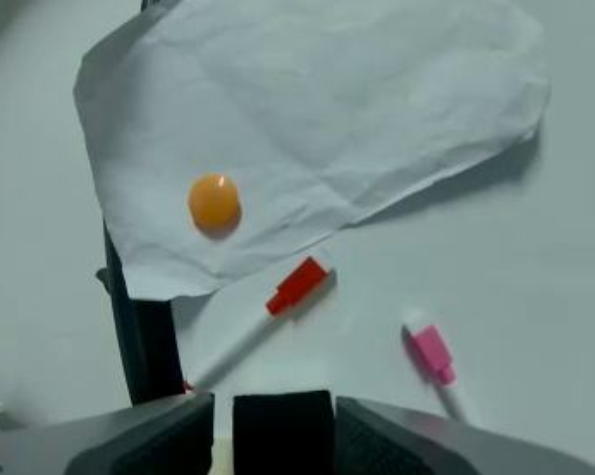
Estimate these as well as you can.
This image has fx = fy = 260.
> Estimate how far from the lens the point at (284, 467) is.
4.8 inches.
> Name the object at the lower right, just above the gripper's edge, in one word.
Marker
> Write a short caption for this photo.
Gripper above a white tabletop scene
> Tell me the distance from the viewpoint to the point at (423, 369).
It's 5.0 inches away.
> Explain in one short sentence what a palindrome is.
A palindrome is a word or phrase that reads the same forwards and backwards.
> Distance of the point at (122, 296) from the lens?
About 5.5 inches.
> How far is the point at (92, 259) away from the point at (122, 296)?
Just about 4.4 inches.
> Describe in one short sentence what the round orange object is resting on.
The round orange object is on a crumpled white sheet.
